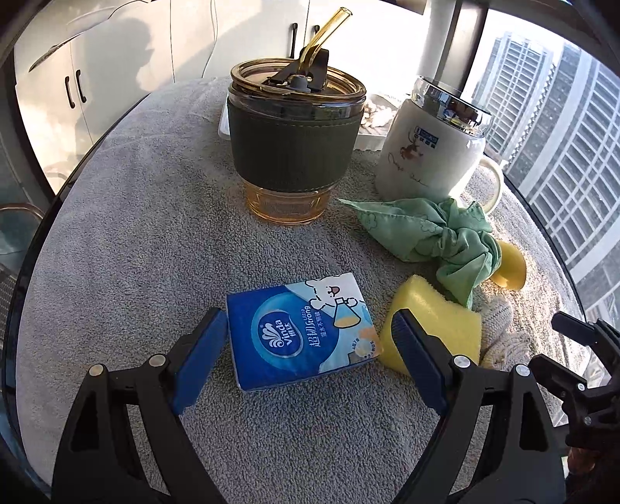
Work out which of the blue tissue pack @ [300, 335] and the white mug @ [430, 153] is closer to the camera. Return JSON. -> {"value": "blue tissue pack"}
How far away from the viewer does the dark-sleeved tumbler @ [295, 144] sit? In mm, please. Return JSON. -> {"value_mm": 121}
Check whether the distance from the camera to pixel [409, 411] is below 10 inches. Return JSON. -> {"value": true}
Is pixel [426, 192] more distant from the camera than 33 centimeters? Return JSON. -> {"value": false}
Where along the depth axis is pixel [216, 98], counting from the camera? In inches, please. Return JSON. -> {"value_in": 13.9}
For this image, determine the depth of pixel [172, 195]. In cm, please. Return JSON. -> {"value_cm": 19.4}
